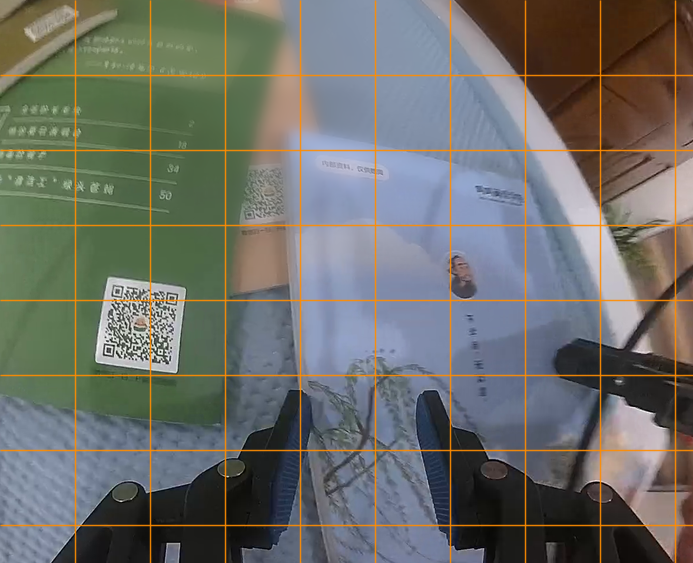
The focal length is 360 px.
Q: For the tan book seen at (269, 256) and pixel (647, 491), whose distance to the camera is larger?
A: pixel (647, 491)
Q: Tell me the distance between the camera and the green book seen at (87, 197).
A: about 10.7 cm
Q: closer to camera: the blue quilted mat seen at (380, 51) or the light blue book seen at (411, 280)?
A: the light blue book
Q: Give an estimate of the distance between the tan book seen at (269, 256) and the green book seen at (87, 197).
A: about 7.7 cm
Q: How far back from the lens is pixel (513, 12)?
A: about 33.5 cm
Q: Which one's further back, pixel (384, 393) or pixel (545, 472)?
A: pixel (545, 472)
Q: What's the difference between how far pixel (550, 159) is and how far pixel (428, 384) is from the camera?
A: about 12.7 cm
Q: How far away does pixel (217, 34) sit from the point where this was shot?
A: about 15.2 cm
